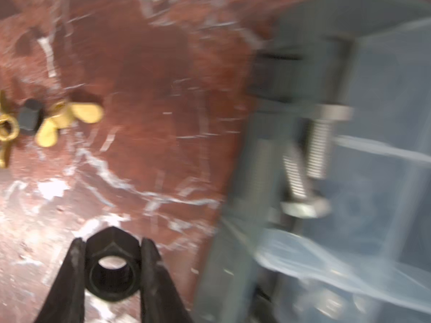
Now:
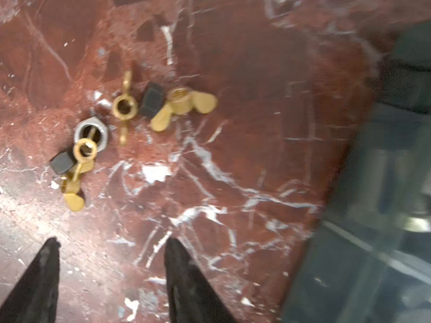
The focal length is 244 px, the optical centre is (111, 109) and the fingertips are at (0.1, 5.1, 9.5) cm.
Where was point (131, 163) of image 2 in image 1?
[26, 181]
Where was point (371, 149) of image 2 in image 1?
[256, 139]
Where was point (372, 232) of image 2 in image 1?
[249, 226]
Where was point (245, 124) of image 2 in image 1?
[136, 128]
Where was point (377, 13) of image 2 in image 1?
[255, 0]
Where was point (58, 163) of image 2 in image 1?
out of view
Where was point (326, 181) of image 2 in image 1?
[224, 175]
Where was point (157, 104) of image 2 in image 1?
[31, 122]
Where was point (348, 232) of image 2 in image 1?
[234, 226]
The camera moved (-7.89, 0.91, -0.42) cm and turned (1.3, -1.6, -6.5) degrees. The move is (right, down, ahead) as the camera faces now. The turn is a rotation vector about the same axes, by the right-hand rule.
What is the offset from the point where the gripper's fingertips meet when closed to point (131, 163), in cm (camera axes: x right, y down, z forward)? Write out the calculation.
Match in image 1: (26, 181)
Lens distortion: small
Without the rotation = (26, 181) rotated by (-1.3, 1.6, 6.5) degrees = (25, 177)
Parallax in x = 25 - 131 = -106 px
Pixels from centre = 25 - 111 = -86 px
Depth = (focal length * move right - pixels from centre * move ahead) / parallax = (244 * (-7.89) - (-86) * (-0.42)) / (-106) = (-1925.16 - 36.12) / (-106) = -1961.28 / (-106) = 18.5 cm
Right of the camera: about 1.5 cm
Down from the camera: about 3.8 cm
From the fingertips = (right, down, depth) - fingertips = (1.5, 3.8, 18.5) - (0.1, 5.1, 9.5) = (1.4, -1.3, 9.0) cm
If I closed now, would that point be between the fingertips? no
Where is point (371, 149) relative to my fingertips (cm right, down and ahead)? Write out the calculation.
Match in image 1: (256, 139)
Lens distortion: small
Without the rotation = (256, 139) rotated by (-1.3, 1.6, 6.5) degrees = (261, 162)
Parallax in x = 261 - 371 = -110 px
Pixels from centre = 261 - 111 = 150 px
Depth = (focal length * move right - pixels from centre * move ahead) / parallax = (244 * (-7.89) - 150 * (-0.42)) / (-110) = (-1925.16 - (-63)) / (-110) = -1862.16 / (-110) = 16.9 cm
Right of the camera: about 18.1 cm
Down from the camera: about 2.6 cm
From the fingertips = (right, down, depth) - fingertips = (18.1, 2.6, 16.9) - (0.1, 5.1, 9.5) = (18.0, -2.5, 7.4) cm
If I closed now, would that point be between the fingertips? no
